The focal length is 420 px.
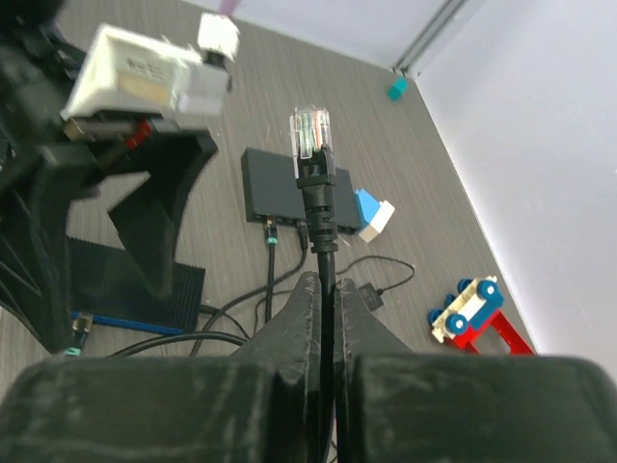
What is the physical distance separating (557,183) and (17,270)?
28.66 inches

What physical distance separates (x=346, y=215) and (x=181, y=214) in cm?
29.8

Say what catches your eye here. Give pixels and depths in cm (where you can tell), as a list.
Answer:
- switch (296, 188)
- plug (310, 130): 13.1 cm

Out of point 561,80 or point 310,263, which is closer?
point 310,263

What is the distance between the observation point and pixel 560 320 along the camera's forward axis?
2.140 feet

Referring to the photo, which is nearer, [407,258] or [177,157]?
[177,157]

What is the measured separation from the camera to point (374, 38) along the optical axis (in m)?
0.907

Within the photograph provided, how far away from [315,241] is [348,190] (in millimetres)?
468

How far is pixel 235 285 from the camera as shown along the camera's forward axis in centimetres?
46.3

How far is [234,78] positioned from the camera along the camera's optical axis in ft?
2.092

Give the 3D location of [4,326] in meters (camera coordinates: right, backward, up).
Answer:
(-0.243, -0.349, -0.076)

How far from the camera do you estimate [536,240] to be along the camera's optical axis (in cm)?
69.5

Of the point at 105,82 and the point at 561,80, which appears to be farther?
the point at 561,80

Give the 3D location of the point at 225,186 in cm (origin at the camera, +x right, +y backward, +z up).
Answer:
(-10.2, -52.6, 5.5)

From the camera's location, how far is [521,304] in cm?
70.4

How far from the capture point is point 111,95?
210 mm

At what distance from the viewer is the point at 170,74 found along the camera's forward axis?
200 millimetres

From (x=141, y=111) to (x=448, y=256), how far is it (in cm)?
55.2
